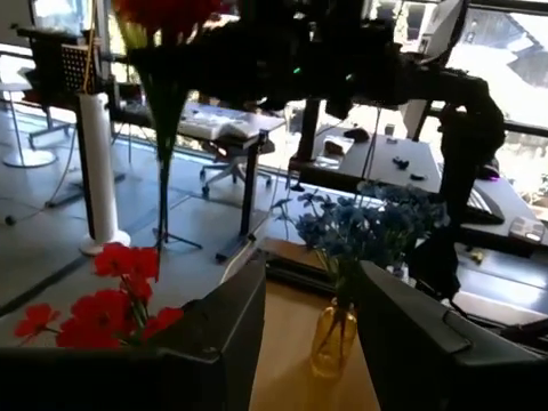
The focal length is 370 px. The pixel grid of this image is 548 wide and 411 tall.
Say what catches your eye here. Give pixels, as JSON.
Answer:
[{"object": "stems", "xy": [161, 148]}]

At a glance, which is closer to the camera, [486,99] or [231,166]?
[486,99]

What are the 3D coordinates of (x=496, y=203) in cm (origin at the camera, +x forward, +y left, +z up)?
(116.6, -71.1, 0.5)

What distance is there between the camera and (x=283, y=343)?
639 millimetres

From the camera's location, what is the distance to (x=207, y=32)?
0.30 m

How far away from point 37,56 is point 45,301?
137.6 cm

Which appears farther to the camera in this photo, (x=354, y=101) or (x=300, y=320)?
(x=300, y=320)

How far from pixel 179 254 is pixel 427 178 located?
162.3 cm

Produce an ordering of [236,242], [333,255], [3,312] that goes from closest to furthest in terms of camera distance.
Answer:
[333,255] < [3,312] < [236,242]

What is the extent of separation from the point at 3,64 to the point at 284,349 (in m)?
4.43

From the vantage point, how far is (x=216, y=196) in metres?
3.05

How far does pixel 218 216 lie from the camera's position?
2.77 metres

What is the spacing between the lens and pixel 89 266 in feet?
6.76

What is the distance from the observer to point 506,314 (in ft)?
2.43

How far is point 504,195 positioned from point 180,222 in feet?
6.61

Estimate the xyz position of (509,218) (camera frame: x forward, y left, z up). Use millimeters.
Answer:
(1067, -692, -39)

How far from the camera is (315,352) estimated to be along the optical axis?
0.59 meters

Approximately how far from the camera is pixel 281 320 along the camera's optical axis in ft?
2.27
